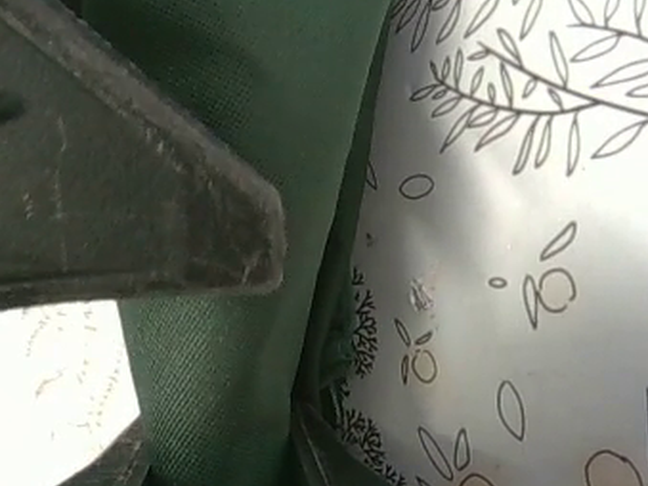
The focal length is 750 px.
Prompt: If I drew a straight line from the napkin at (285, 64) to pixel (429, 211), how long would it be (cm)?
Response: 3.4

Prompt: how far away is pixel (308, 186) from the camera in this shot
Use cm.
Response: 11.6

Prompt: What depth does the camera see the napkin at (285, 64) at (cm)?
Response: 10.8

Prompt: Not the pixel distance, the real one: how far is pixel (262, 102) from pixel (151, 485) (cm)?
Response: 5.7

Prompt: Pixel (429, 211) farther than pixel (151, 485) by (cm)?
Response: 2.2

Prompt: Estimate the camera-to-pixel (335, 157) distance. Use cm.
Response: 11.9

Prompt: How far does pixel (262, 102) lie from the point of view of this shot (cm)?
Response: 10.8

